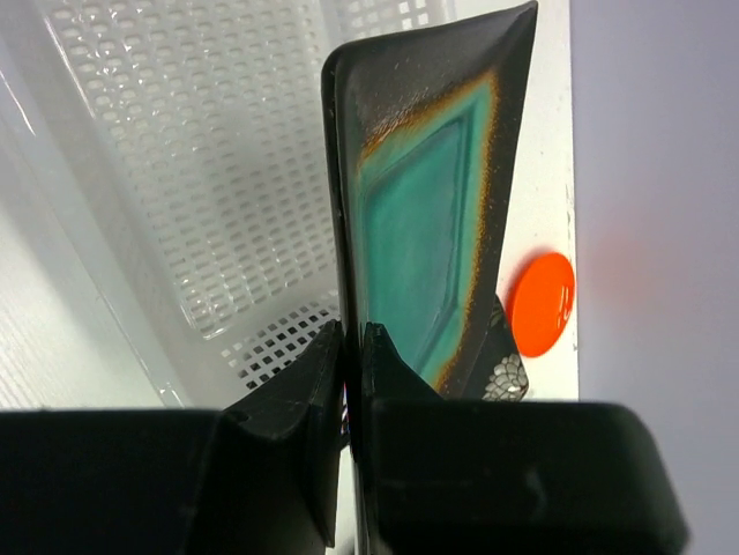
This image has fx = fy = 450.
**Check the photo: how much farther is pixel (635, 229) than the teal square plate @ (427, 231)? Round it. Say it as you would aloud.**
Fourteen inches

**what is distance of the plastic bin @ (173, 150) to the camera
Round it. Say it as you would aloud.**
Twelve inches

**Estimate the camera's range to pixel (597, 65). Round it. Say it as you would aloud.**
Twenty-one inches

**Depth reading at pixel (554, 163)? Round it. Say it as you would aloud.**
Twenty-four inches

**Can you tell how far pixel (477, 305) is from the camera? Round it. Say it as you would aloud.**
Eleven inches

**From the camera's point of view, is pixel (25, 387) more than 6.6 inches away? (Y/N)**
Y

**What's the depth of pixel (60, 32) in this frame? Round it. Say it as you would aloud.**
Ten inches

